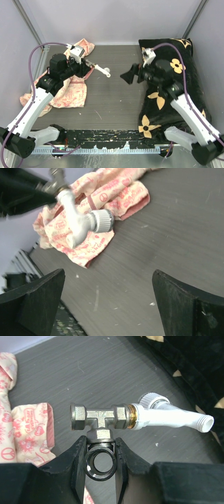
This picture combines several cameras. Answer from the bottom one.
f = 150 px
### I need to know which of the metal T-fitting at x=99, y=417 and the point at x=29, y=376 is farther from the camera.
point at x=29, y=376

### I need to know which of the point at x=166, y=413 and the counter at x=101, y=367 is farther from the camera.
counter at x=101, y=367

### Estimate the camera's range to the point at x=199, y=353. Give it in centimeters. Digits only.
42.7

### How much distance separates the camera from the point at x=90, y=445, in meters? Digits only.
0.129

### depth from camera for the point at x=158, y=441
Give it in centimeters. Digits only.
45.8

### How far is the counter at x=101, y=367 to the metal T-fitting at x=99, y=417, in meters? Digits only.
0.423

